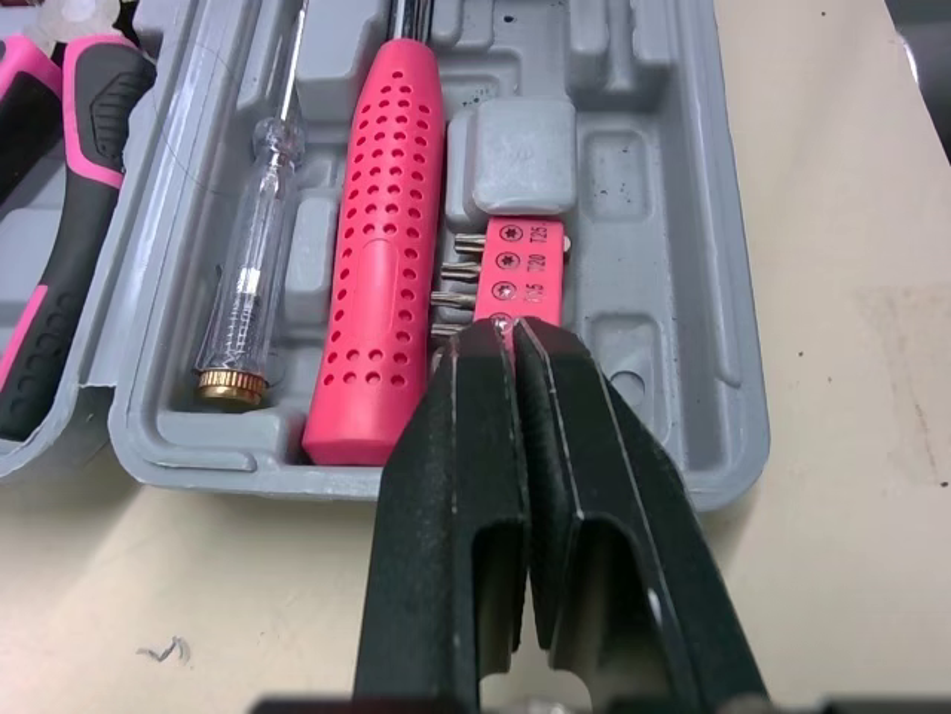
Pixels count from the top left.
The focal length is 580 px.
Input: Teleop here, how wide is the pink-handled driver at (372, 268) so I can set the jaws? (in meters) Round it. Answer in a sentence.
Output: The real-world width of the pink-handled driver at (372, 268) is close to 0.02 meters.
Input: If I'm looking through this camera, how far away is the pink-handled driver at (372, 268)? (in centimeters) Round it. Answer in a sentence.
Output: The camera is separated from the pink-handled driver at (372, 268) by 12 centimeters.
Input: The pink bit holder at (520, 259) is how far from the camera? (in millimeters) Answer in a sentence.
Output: The pink bit holder at (520, 259) sits 116 millimeters from the camera.
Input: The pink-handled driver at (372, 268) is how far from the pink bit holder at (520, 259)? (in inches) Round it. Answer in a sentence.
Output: The pink bit holder at (520, 259) and the pink-handled driver at (372, 268) are 1 inch apart.
